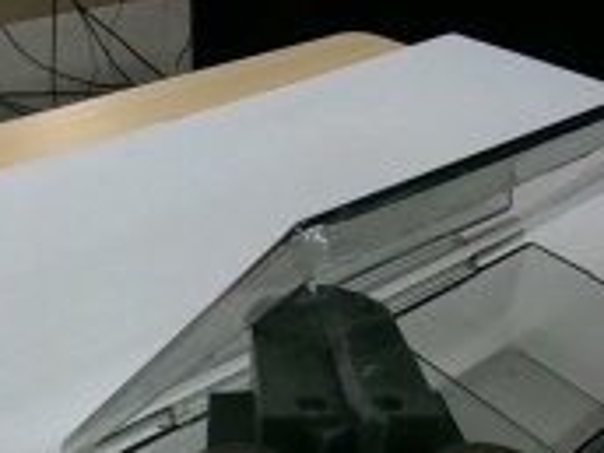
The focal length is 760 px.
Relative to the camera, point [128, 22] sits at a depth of 203.5 centimetres.
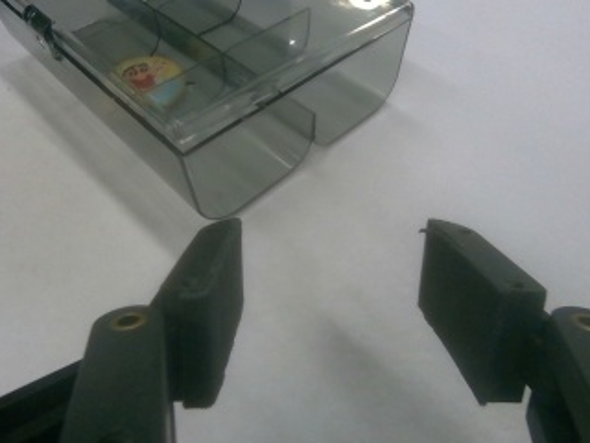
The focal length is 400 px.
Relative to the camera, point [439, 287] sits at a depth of 9.1 centimetres.
